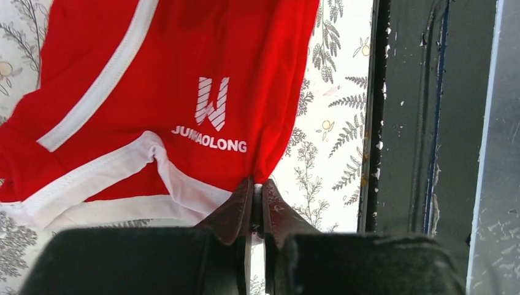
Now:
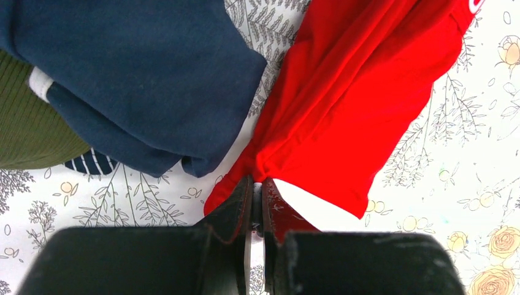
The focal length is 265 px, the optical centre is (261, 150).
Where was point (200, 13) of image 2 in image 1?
out of view
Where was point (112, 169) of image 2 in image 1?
out of view
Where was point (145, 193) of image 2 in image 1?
out of view
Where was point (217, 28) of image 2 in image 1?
out of view
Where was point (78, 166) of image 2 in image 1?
out of view
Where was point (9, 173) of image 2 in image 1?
out of view
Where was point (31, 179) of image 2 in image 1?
out of view
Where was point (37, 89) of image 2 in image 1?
out of view
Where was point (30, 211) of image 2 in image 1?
out of view
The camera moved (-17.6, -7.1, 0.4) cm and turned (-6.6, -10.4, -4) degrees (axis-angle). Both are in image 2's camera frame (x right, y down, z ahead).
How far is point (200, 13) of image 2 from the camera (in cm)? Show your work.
Match in image 1: out of view, so can't triangulate
Depth ≈ 11.8 cm
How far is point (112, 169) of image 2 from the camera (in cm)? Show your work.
Match in image 1: out of view, so can't triangulate
Depth ≈ 16.4 cm
